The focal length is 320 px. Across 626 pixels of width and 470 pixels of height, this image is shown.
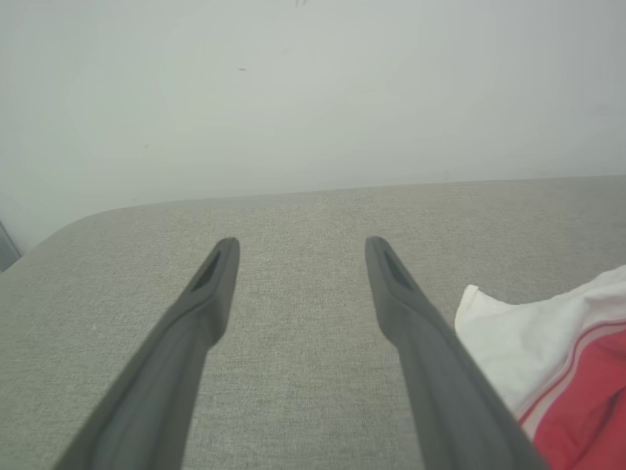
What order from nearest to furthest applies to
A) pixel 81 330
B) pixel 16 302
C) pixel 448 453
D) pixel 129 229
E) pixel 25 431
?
1. pixel 448 453
2. pixel 25 431
3. pixel 81 330
4. pixel 16 302
5. pixel 129 229

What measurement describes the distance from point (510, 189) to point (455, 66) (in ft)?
0.827

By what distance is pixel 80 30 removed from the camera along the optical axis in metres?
0.499

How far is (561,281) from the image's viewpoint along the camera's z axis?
0.865ft

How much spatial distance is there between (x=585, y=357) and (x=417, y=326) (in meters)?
0.174

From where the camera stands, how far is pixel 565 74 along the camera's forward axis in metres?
0.532

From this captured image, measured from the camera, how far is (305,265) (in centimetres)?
30.9

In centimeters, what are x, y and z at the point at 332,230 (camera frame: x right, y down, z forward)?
(2.1, -0.5, 35.9)

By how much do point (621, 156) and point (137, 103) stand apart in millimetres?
946

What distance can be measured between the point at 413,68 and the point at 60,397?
615 mm

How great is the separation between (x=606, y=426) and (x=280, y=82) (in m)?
0.572

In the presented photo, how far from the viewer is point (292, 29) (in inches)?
19.78

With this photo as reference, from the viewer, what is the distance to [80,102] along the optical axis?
561 millimetres

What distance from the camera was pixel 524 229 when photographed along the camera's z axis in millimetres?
332

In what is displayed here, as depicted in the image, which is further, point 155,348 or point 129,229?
point 129,229

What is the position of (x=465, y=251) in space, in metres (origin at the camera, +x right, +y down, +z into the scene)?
(0.148, 0.016, 0.308)

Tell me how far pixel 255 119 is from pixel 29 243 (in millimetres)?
632

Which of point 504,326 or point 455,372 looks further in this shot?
point 504,326

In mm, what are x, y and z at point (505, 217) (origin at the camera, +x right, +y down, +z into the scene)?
(218, -20, 356)

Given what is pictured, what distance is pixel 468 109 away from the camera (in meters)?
0.567

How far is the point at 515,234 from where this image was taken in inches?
12.80

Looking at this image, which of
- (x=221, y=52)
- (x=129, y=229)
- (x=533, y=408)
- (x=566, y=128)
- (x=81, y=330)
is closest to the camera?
(x=533, y=408)

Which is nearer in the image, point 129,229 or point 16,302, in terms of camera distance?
point 16,302
